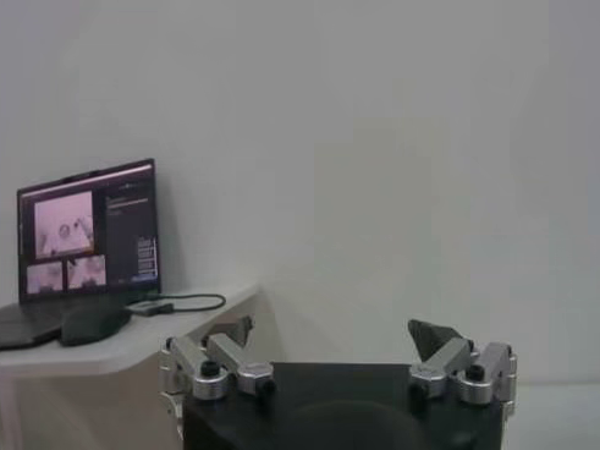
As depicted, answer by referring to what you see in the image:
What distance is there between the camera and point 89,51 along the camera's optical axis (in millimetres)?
819

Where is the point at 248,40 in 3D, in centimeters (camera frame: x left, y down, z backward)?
(9.0, -32.4, -71.7)

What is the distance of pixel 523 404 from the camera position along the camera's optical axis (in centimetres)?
53.5

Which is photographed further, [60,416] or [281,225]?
[60,416]

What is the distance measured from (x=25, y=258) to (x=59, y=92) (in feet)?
1.129

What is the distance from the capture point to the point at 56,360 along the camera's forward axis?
0.419 metres

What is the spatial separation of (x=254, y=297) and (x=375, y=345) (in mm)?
222

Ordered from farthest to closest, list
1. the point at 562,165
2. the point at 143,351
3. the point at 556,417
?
the point at 562,165 > the point at 556,417 > the point at 143,351

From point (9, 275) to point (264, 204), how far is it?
60.8 centimetres

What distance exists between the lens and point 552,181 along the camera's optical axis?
575 millimetres

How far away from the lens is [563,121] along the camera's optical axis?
0.571 meters

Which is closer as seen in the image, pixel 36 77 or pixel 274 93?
pixel 274 93

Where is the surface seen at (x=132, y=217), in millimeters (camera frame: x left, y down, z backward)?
(307, -14, -750)

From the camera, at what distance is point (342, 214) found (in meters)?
0.665

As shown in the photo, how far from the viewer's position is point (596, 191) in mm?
558

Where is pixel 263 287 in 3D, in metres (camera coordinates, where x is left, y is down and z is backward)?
(0.063, 0.110, -0.706)

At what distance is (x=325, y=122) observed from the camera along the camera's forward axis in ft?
2.214

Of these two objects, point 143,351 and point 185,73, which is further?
point 185,73

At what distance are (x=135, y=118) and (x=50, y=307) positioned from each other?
0.373m

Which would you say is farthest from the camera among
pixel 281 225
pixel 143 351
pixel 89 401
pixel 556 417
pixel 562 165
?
pixel 89 401

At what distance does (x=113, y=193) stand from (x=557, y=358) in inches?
31.35

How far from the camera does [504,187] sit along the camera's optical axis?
0.594 metres

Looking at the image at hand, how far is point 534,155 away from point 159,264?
638mm
